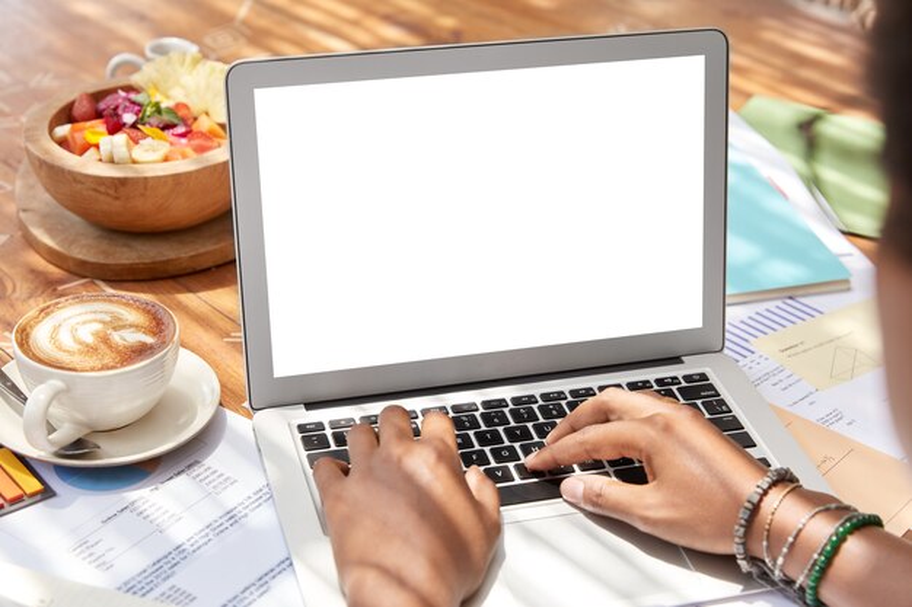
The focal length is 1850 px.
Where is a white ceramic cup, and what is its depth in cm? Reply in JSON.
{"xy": [91, 392], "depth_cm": 115.0}
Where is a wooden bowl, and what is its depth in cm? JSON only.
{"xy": [124, 181], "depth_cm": 132.6}
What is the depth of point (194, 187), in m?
1.346
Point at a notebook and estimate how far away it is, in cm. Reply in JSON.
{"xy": [772, 243], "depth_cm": 145.5}
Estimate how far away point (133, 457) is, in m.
1.164
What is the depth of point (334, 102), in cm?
119.4
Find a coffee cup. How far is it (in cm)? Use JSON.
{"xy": [92, 364], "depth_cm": 115.9}
